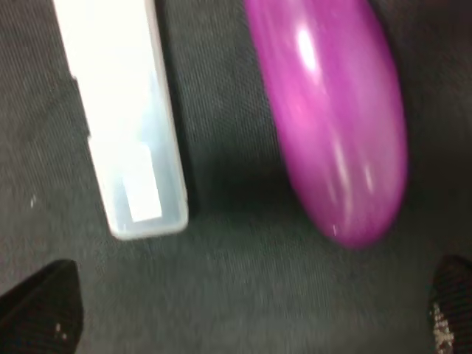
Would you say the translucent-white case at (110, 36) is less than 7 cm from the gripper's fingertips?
No.
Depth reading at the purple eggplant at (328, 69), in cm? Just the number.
15.2
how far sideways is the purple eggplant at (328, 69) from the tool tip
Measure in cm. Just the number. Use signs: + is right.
2.7
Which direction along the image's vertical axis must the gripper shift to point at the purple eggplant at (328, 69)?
up
